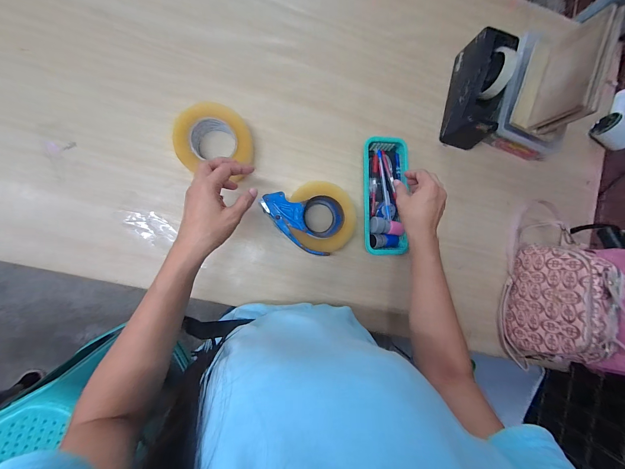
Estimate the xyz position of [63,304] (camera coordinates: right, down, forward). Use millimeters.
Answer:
(-1318, 370, 1411)

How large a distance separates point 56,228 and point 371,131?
0.62 m

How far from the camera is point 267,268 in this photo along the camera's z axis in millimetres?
520

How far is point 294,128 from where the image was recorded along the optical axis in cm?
55.7

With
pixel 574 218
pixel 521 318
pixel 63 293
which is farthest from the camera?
pixel 63 293

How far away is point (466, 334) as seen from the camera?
63.3 centimetres

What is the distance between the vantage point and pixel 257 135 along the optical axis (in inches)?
21.03

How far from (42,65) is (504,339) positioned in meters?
1.06

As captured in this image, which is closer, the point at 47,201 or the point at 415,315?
the point at 415,315

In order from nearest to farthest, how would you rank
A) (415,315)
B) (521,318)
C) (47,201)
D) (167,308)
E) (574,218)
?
(167,308), (415,315), (47,201), (521,318), (574,218)

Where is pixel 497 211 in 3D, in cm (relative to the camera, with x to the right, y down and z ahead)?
(43.1, -5.3, 62.3)

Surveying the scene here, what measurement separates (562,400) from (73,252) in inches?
45.28

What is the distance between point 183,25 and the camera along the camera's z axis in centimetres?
51.9

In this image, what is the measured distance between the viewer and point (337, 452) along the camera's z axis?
163 millimetres

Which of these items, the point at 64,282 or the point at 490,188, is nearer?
the point at 490,188

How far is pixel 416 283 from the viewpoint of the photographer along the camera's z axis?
408 mm

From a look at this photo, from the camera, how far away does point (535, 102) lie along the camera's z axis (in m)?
0.55

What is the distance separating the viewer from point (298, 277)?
52.8 centimetres

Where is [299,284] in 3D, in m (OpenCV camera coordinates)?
(-0.025, 0.100, 0.528)

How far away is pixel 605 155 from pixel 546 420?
2.295 ft

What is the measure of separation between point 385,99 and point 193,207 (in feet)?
1.53

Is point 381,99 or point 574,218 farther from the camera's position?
point 574,218

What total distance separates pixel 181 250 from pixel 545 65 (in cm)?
78.4
